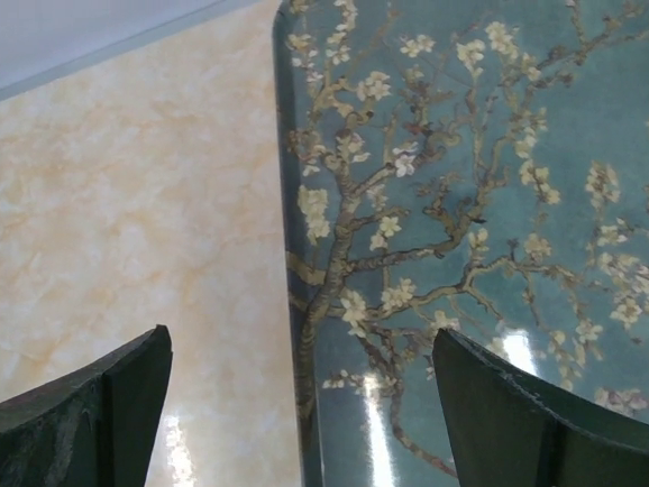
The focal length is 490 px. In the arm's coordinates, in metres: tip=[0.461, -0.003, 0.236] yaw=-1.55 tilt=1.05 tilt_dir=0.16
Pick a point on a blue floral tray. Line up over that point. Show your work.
Blue floral tray: at (528, 184)
Spot straight below the gripper: (379, 346)
Error right in the picture ≈ 0.107 m
Error up in the picture ≈ 0.111 m
Picture right, in the arm's axes = (cos(yaw), sin(yaw)) = (cos(-1.55), sin(-1.55)) = (0.021, -1.000)
Picture up, in the arm's axes = (-sin(yaw), cos(yaw)) = (1.000, 0.021)
Move = error right * picture right + error up * picture up = 0.107 * (0.021, -1.000) + 0.111 * (1.000, 0.021) = (0.113, -0.105) m
Target = tip + move = (0.461, -0.003) + (0.113, -0.105) = (0.574, -0.108) m
Length of the move = sqrt(0.113^2 + (-0.105)^2) = 0.154 m
Lined up already (within 0.02 m)? 0.154 >= 0.02, so no
